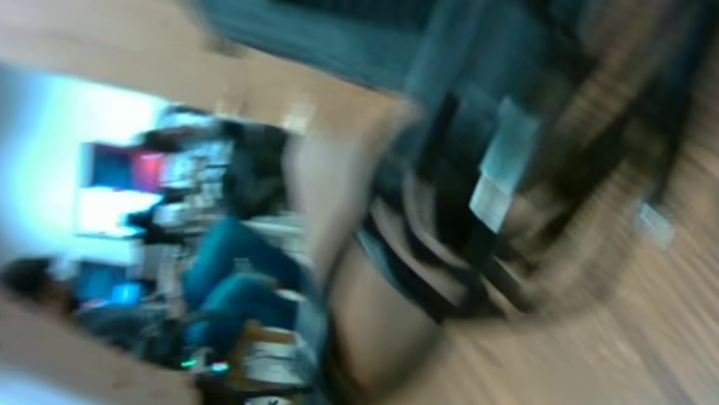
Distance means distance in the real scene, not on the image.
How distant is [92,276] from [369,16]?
9.439 feet

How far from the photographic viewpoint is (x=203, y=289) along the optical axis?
7.090ft

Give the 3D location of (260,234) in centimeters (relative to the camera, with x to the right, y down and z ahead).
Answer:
(-40.0, 13.4, 233.5)

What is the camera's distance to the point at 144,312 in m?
2.09

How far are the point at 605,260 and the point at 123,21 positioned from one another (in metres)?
0.76

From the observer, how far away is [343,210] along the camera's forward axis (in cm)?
64.9

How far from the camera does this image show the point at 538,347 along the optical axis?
28.7 cm

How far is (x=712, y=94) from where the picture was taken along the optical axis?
0.705ft

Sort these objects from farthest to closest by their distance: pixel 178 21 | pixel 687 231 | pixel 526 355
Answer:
pixel 178 21
pixel 526 355
pixel 687 231

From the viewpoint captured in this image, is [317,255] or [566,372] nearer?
[566,372]

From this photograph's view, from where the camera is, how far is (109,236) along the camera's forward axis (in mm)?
2827

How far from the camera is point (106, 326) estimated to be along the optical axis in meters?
2.03

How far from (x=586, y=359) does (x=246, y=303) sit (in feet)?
6.00

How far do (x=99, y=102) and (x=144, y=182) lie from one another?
4.044ft

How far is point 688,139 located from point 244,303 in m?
1.88

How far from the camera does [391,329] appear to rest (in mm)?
467

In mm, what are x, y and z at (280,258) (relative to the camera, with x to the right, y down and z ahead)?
(-316, 233, 2323)

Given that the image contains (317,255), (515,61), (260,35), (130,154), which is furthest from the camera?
(130,154)

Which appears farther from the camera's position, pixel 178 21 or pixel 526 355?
pixel 178 21

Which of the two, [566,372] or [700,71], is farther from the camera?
[566,372]

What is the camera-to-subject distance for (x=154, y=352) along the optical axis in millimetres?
1863

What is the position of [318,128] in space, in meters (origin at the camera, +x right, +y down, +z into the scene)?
(-0.056, -0.104, 0.820)

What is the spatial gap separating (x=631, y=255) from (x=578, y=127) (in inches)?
3.19
